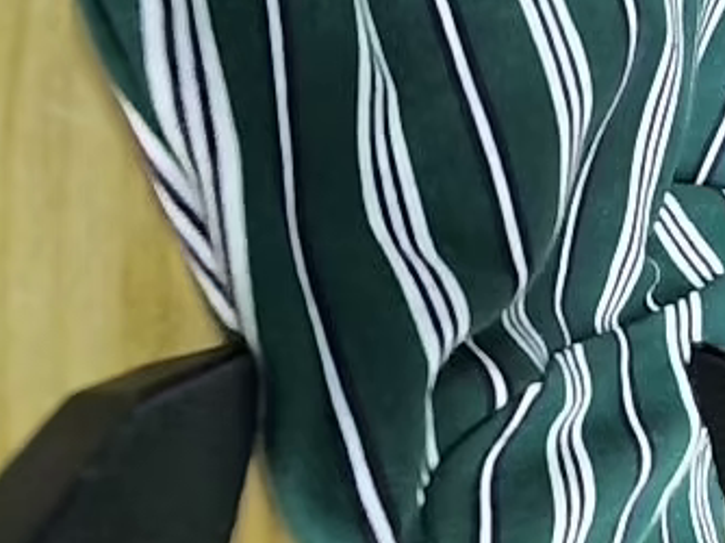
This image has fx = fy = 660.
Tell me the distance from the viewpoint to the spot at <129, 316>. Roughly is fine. Maybe 105 mm.
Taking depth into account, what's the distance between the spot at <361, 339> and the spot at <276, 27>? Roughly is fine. Estimated: 54 mm.
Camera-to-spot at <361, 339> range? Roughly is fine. Approximately 110 mm.
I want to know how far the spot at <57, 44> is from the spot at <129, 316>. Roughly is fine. 43 mm
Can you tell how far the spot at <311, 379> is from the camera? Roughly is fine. I'd estimate 108 mm.
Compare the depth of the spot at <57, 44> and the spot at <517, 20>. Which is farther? The spot at <517, 20>, by depth.
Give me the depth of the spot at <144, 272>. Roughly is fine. About 107 mm from the camera.
